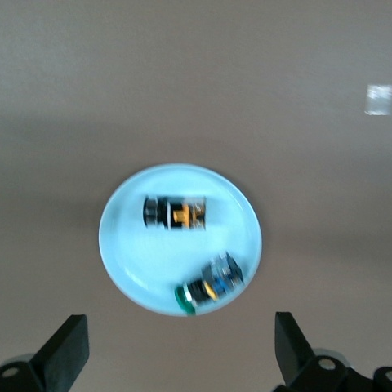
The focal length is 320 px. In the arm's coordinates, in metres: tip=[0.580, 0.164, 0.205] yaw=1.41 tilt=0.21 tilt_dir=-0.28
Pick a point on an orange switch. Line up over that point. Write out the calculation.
Orange switch: pixel (174, 213)
Spot straight below the gripper: (197, 205)
Gap right in the picture: about -0.024 m
Gap up in the picture: about -0.004 m
Picture right, in the arm's axes = (cos(yaw), sin(yaw)) = (cos(1.41), sin(1.41)) = (0.160, 0.987)
Picture up, in the arm's axes = (-sin(yaw), cos(yaw)) = (-0.987, 0.160)
Move = gap right * picture right + gap up * picture up = -0.024 * (0.160, 0.987) + (-0.004) * (-0.987, 0.160) = (0.000, -0.024) m
Goal = tip + move = (0.580, 0.164) + (0.000, -0.024) = (0.580, 0.140) m
Distance to move = sqrt(0.000^2 + (-0.024)^2) = 0.024 m
Lined up to begin with (within 0.02 m)? 0.024 >= 0.02, so no
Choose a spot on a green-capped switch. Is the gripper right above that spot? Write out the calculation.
Green-capped switch: pixel (209, 286)
Spot straight below the gripper: (197, 205)
Gap right in the picture: about 0.011 m
Gap up in the picture: about -0.091 m
Picture right, in the arm's axes = (cos(yaw), sin(yaw)) = (cos(1.41), sin(1.41)) = (0.160, 0.987)
Picture up, in the arm's axes = (-sin(yaw), cos(yaw)) = (-0.987, 0.160)
Move = gap right * picture right + gap up * picture up = 0.011 * (0.160, 0.987) + (-0.091) * (-0.987, 0.160) = (0.092, -0.004) m
Goal = tip + move = (0.580, 0.164) + (0.092, -0.004) = (0.672, 0.160) m
Distance to move = sqrt(0.092^2 + (-0.004)^2) = 0.092 m
Lined up (within 0.02 m)? 0.092 >= 0.02, so no
